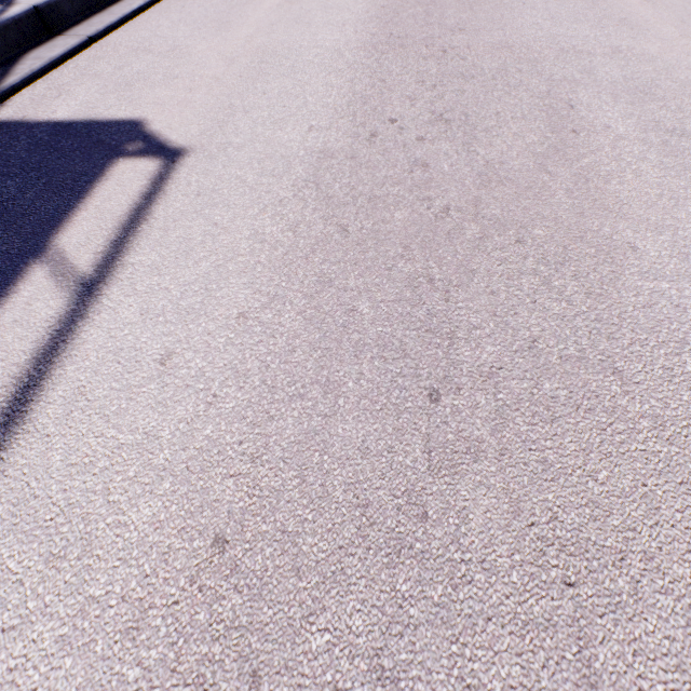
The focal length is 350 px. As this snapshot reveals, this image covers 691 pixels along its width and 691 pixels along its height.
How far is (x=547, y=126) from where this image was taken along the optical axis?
6.94ft

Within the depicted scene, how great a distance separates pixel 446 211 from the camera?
1.70m

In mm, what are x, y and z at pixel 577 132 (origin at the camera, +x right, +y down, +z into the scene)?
(1385, -1275, 2066)

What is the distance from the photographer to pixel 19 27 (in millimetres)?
3059

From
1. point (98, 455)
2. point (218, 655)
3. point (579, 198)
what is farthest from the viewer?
point (579, 198)

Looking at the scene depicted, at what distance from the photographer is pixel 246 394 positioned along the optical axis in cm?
118

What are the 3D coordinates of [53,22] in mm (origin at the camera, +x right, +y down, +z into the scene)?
(-2820, -3122, 3336)

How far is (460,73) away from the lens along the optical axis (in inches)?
103

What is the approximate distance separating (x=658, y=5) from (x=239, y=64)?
13.2 ft

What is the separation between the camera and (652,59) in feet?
8.59

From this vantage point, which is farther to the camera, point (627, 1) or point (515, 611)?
point (627, 1)

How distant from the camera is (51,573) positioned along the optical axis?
91cm

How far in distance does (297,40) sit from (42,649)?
425 centimetres

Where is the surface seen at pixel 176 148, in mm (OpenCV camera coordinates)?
(-1050, -1224, 2146)

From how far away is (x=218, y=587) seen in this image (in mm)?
879

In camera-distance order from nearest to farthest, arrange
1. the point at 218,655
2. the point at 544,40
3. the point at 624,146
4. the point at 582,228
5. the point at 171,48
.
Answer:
the point at 218,655, the point at 582,228, the point at 624,146, the point at 544,40, the point at 171,48

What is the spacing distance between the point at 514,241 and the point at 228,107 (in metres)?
2.19

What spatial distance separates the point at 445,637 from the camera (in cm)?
81

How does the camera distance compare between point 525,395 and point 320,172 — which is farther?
point 320,172

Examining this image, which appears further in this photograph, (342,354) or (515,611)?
(342,354)

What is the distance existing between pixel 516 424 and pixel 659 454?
0.40 meters

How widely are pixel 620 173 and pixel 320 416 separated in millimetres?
2024

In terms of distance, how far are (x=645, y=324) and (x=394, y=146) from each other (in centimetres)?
158
